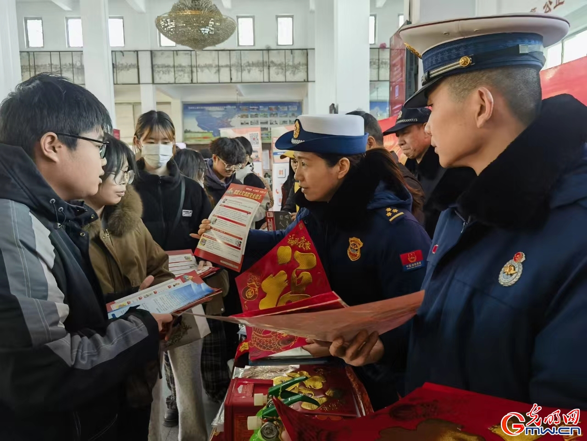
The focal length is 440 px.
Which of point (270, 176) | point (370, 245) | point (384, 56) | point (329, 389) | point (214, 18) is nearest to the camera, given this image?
point (329, 389)

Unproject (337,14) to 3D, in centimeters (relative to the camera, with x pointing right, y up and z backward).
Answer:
(70, 324, -692)

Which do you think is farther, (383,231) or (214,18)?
(214,18)

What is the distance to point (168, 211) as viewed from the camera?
2.81 meters

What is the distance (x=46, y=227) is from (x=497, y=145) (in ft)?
3.68

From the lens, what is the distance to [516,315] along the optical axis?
82 centimetres

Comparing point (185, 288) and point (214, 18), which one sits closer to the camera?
point (185, 288)

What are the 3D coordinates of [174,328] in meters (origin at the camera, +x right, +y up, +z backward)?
(-0.40, -0.36, -1.48)

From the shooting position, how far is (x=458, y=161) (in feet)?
3.43

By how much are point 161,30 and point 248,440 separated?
896 cm

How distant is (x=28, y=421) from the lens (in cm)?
110

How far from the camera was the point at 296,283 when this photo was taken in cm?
161

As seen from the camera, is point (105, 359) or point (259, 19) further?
point (259, 19)

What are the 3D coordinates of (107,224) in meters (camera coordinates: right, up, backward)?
(-0.88, -0.02, -2.06)

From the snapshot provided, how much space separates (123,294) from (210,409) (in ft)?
6.27

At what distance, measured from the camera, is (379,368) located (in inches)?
58.2

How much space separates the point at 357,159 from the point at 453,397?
142 centimetres

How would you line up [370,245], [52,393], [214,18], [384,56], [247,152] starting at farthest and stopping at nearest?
[384,56]
[214,18]
[247,152]
[370,245]
[52,393]

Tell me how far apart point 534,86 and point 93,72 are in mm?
9199

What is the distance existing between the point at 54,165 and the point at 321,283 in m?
0.93

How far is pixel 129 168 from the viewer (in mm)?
2191

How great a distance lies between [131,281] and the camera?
197 cm

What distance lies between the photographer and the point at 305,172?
6.41ft
